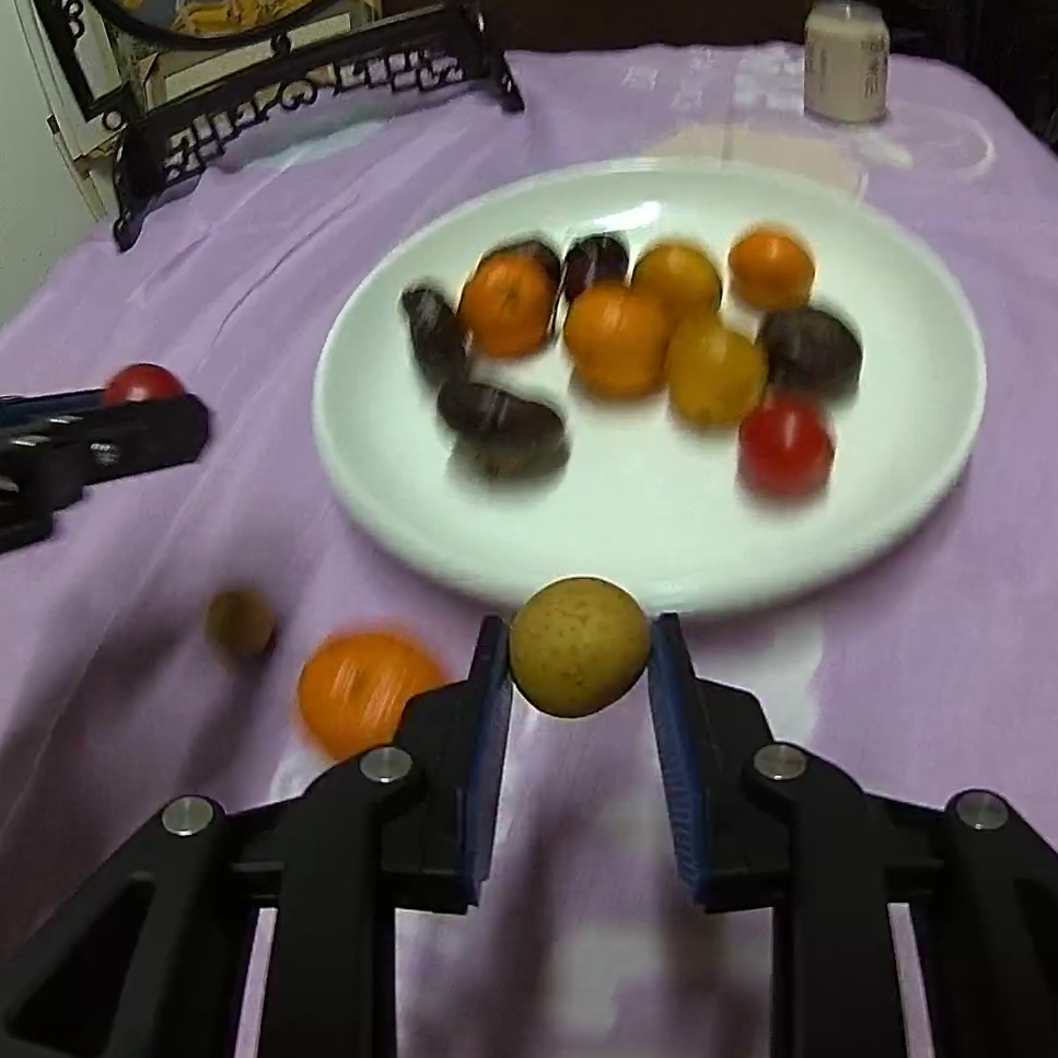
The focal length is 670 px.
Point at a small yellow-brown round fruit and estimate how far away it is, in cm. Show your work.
Location: (581, 647)
Edges: (522, 694), (632, 598)
Span in pixels = sqrt((632 - 522)^2 + (694 - 598)^2) = 146 px
Actual span: about 2.5 cm
Distance = focal length * actual span / span in pixels = 670 * 2.5 / 146 = 11.5 cm
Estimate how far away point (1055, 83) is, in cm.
163.8
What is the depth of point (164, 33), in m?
0.407
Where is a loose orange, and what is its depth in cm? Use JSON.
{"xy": [368, 690], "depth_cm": 16.1}
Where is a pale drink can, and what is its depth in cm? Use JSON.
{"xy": [846, 61], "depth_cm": 39.3}
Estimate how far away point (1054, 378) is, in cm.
23.5
